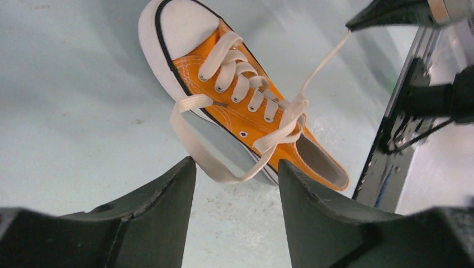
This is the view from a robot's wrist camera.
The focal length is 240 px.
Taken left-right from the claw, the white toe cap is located 3.7cm to the left.
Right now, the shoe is 8.3cm from the gripper tips.
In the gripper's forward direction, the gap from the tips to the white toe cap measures 10.9cm.
